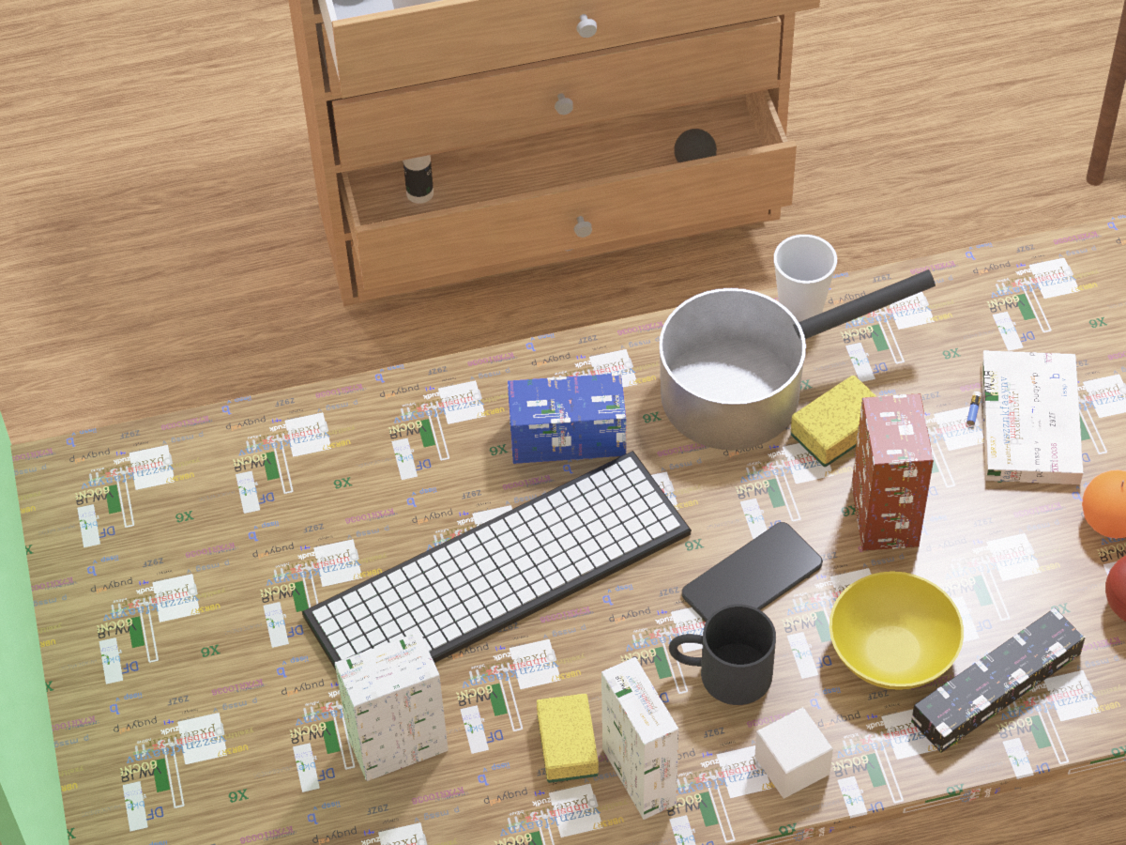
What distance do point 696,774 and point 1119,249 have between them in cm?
91.0

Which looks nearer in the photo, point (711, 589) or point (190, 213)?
point (711, 589)

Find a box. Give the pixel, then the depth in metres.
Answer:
(997, 680), 2.784 metres

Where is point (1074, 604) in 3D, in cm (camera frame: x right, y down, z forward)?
(57.5, 20.4, 288.3)

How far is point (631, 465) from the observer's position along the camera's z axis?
2986 mm

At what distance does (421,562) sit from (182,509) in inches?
11.68

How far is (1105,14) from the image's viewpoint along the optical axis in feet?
14.617

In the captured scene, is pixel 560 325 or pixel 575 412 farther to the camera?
pixel 560 325

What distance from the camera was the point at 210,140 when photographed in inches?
170.25

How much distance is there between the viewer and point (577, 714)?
9.098 ft

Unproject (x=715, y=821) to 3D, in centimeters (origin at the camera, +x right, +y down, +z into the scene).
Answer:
(16.2, 42.4, 273.3)

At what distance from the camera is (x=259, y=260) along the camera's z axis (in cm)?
416.7

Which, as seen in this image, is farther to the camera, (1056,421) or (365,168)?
(365,168)

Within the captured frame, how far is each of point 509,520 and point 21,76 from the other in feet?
6.087

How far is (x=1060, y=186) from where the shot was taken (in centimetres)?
422.6

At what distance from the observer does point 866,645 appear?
2852mm

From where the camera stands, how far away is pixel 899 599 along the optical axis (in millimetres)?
2869

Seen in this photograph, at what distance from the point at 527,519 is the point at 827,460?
1.173ft
